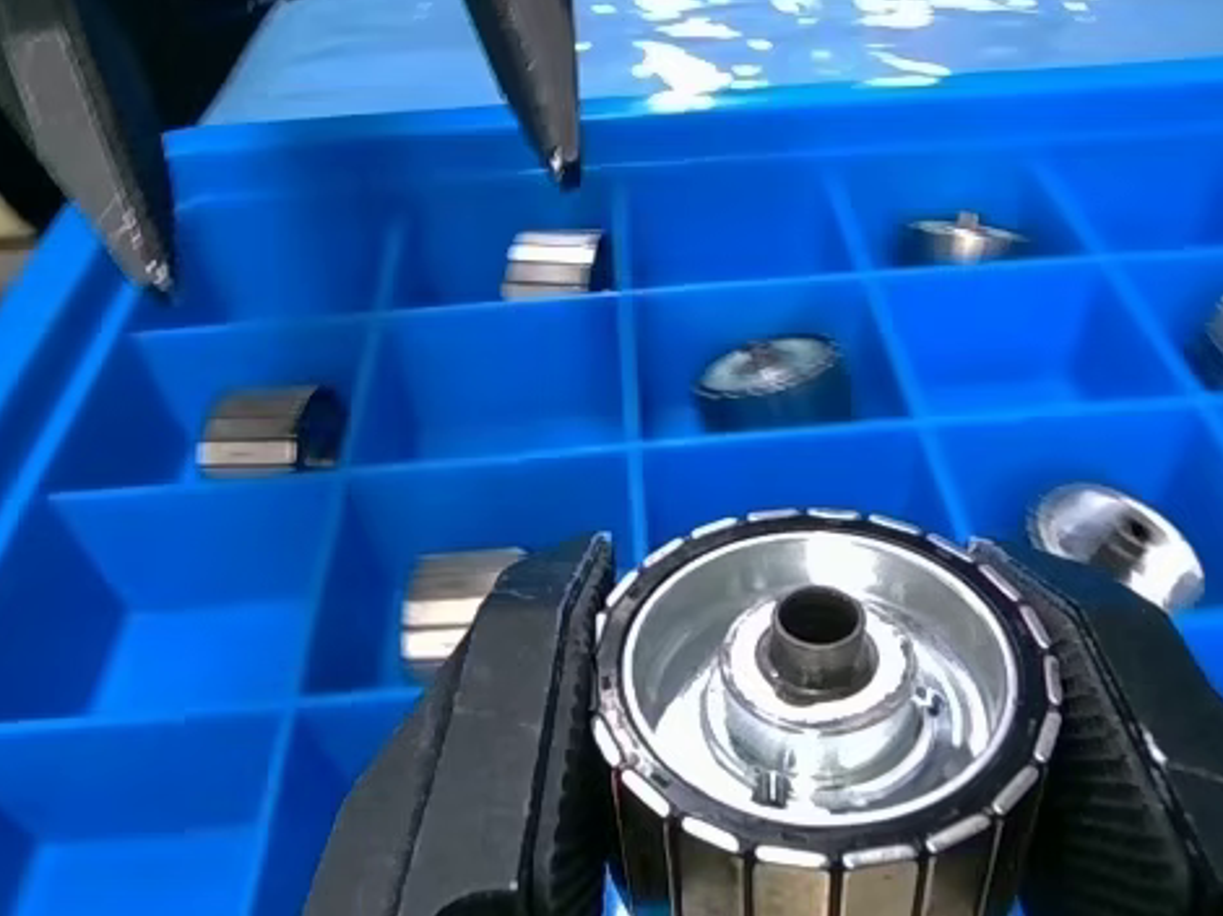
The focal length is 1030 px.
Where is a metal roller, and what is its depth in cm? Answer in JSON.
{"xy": [826, 729], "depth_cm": 7.2}
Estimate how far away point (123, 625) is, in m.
0.20
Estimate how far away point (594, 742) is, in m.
0.07
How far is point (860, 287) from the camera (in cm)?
22.1
